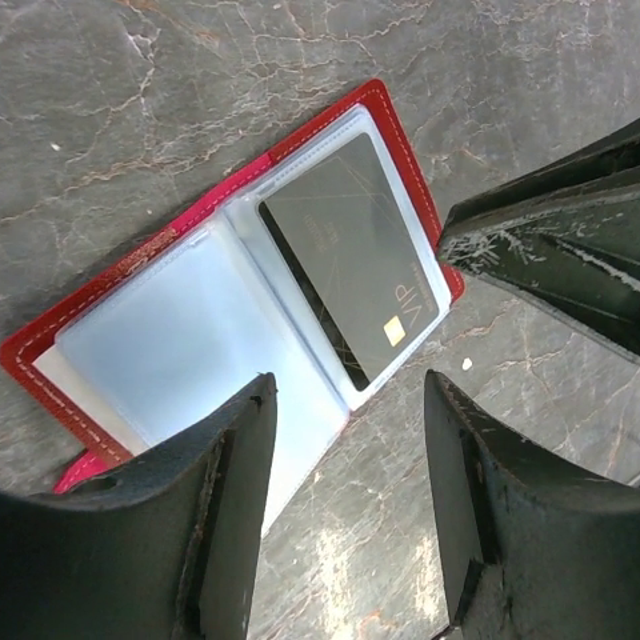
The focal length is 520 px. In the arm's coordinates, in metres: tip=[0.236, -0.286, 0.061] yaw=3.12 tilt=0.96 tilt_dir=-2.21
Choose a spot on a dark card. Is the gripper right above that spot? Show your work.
Dark card: at (335, 220)
Where the gripper would land: (271, 365)
Error right in the image ≈ 0.026 m
Error up in the image ≈ 0.050 m
Image right, in the arm's axes = (cos(yaw), sin(yaw)) = (cos(3.12), sin(3.12)) = (-1.000, 0.022)
Image up, in the arm's axes = (-sin(yaw), cos(yaw)) = (-0.022, -1.000)
Move = error right × image right + error up × image up = 0.026 × (-1.000, 0.022) + 0.050 × (-0.022, -1.000) = (-0.027, -0.049) m
New position = tip + move = (0.236, -0.286) + (-0.027, -0.049) = (0.209, -0.335) m
Length of the move = √((-0.027)² + (-0.049)²) = 0.056 m
Lined up (within 0.02 m)? 0.056 ≥ 0.02, so no
